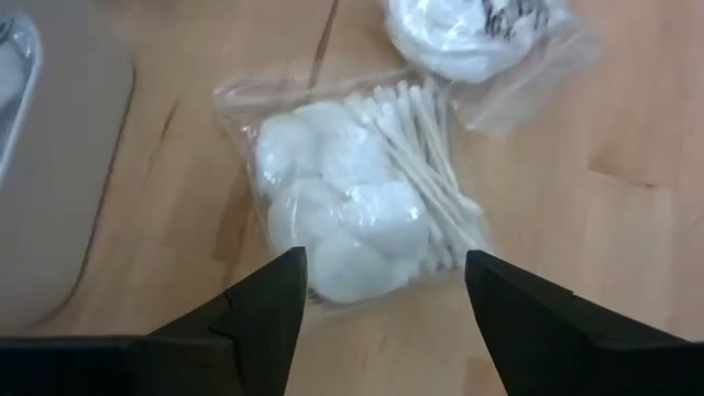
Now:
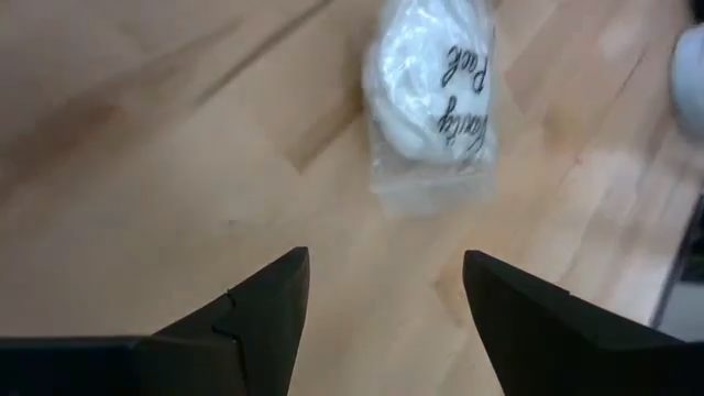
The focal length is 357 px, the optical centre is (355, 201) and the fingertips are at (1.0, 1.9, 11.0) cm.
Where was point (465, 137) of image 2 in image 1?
[523, 21]
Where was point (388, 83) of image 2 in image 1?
[419, 36]
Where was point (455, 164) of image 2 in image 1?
[534, 49]
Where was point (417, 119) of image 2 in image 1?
[465, 44]
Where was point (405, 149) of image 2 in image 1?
[474, 75]
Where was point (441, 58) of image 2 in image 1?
out of view
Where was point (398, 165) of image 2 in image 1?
[478, 91]
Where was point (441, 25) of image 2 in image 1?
out of view
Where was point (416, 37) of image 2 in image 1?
out of view
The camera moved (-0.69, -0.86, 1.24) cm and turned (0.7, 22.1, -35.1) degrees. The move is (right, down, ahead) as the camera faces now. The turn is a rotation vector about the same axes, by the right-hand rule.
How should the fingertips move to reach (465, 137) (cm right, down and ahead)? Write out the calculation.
Same point in image 1: (523, 21)
Lens distortion: small, but the parallax is too slight for a reliable depth
Depth ≈ 15.7 cm
Right of the camera = (x - centre x) · depth / focal length = (465 - 355) · 15.7 / 357 = 4.8 cm
Down from the camera = (y - centre y) · depth / focal length = (137 - 201) · 15.7 / 357 = -2.8 cm
Offset = (right, down, depth) - fingertips = (4.8, -2.8, 15.7) - (1.0, 1.9, 11.0) = (3.8, -4.7, 4.7) cm
Between the fingers? no
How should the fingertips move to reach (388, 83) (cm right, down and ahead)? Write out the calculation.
Same point in image 1: (419, 36)
Lens distortion: small
Without the rotation = (419, 36) rotated by (-0.7, -22.1, 35.1) degrees = (367, 72)
Parallax in x = 367 - 388 = -21 px
Pixels from centre = 367 - 355 = 12 px
Depth = (focal length · move right - pixels from centre · move ahead) / parallax = (357 · (-0.69) - 12 · 1.24) / (-21) = (-246.33 - 14.88) / (-21) = -261.21 / (-21) = 12.4 cm
Right of the camera = (x - centre x) · depth / focal length = (388 - 355) · 12.4 / 357 = 1.1 cm
Down from the camera = (y - centre y) · depth / focal length = (83 - 201) · 12.4 / 357 = -4.1 cm
Offset = (right, down, depth) - fingertips = (1.1, -4.1, 12.4) - (1.0, 1.9, 11.0) = (0.1, -6.0, 1.4) cm
Between the fingers? no
